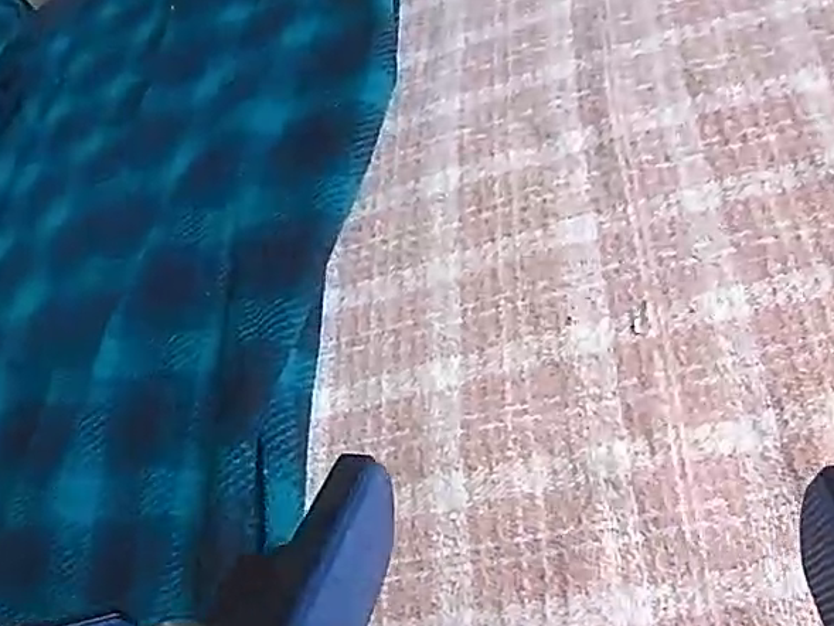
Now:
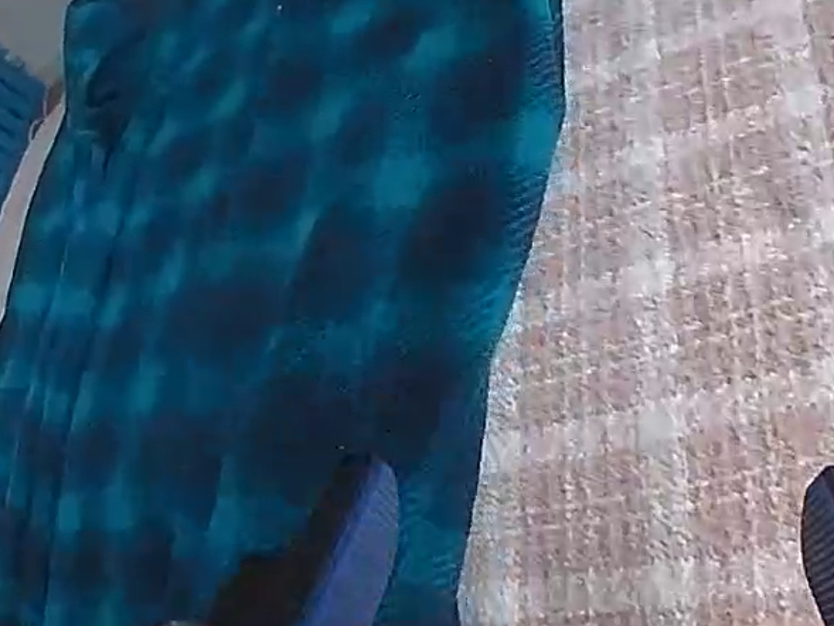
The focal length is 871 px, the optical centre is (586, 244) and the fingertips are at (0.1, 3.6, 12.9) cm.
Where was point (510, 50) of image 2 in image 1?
[361, 32]
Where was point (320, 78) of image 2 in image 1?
[205, 57]
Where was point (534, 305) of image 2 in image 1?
[360, 205]
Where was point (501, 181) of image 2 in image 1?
[349, 117]
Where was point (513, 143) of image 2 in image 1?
[361, 90]
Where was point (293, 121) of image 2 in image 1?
[179, 89]
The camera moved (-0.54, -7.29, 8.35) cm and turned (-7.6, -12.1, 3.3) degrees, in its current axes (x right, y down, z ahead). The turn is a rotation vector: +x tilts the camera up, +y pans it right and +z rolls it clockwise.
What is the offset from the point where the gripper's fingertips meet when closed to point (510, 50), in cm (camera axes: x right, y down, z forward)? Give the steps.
Match in image 1: (361, 32)
Lens distortion: small
Without the rotation = (361, 32) rotated by (7.6, 12.1, -3.3) degrees = (530, -78)
Shift in y = -78 − 50 = -128 px
Pixels from centre = -78 − 244 = -322 px
Depth = (focal length × move down − pixels from centre × move ahead) ÷ shift = (871 × (-7.29) − (-322) × 8.35) ÷ (-128) = (-6349.59 − (-2688.7)) ÷ (-128) = -3660.89 ÷ (-128) = 28.6 cm
Right of the camera ≈ -2.6 cm
Down from the camera ≈ -6.5 cm
Offset = (right, down, depth) − fingertips = (-2.6, -6.5, 28.6) − (0.1, 3.6, 12.9) = (-2.7, -10.1, 15.7) cm
If I closed now, would that point be between the fingertips? no
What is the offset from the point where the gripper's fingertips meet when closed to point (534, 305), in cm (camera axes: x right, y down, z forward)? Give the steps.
Match in image 1: (360, 205)
Lens distortion: small
Without the rotation = (360, 205) rotated by (7.6, 12.1, -3.3) degrees = (542, 98)
Shift in y = 98 − 305 = -207 px
Pixels from centre = 98 − 244 = -146 px
Depth = (focal length × move down − pixels from centre × move ahead) ÷ shift = (871 × (-7.29) − (-146) × 8.35) ÷ (-207) = (-6349.59 − (-1219.1)) ÷ (-207) = -5130.49 ÷ (-207) = 24.8 cm
Right of the camera = (x − centre x) × depth ÷ focal length = (534 − 586) × 24.8 ÷ 871 = -1.5 cm
Down from the camera = (y − centre y) × depth ÷ focal length = (305 − 244) × 24.8 ÷ 871 = 1.7 cm
Offset = (right, down, depth) − fingertips = (-1.5, 1.7, 24.8) − (0.1, 3.6, 12.9) = (-1.6, -1.9, 11.9) cm
If I closed now, would that point be between the fingertips? no
